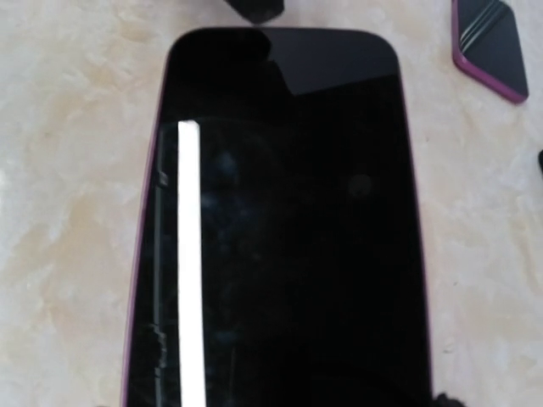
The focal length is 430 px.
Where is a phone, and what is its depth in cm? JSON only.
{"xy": [277, 286], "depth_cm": 9.9}
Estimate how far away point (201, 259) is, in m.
0.10
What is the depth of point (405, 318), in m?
0.10
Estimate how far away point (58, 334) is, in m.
0.15
